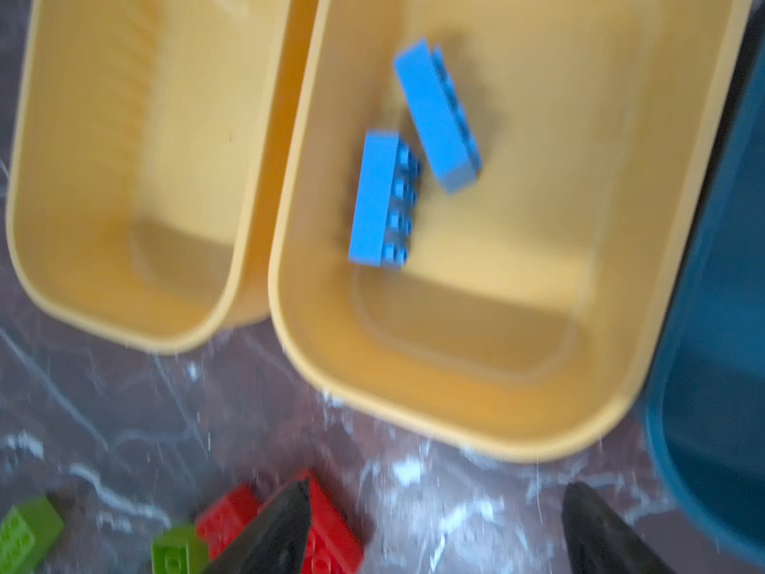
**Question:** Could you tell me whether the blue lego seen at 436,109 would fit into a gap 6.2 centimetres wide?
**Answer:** Yes

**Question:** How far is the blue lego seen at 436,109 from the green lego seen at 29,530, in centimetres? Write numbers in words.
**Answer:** Forty-two centimetres

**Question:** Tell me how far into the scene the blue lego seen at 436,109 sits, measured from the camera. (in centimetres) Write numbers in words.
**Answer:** Seventeen centimetres

